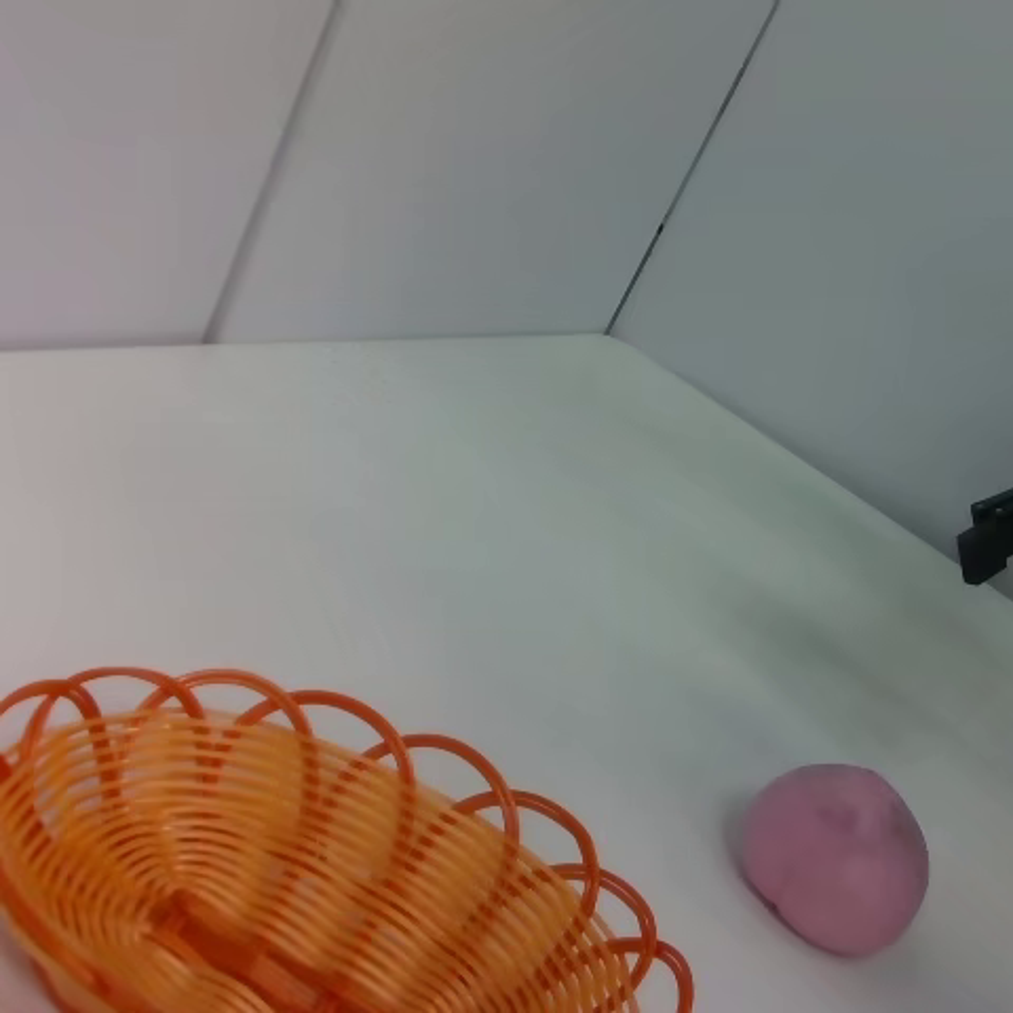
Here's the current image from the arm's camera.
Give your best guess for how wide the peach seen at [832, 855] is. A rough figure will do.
It measures about 0.06 m.
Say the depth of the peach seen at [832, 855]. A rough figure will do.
Its depth is about 0.41 m.
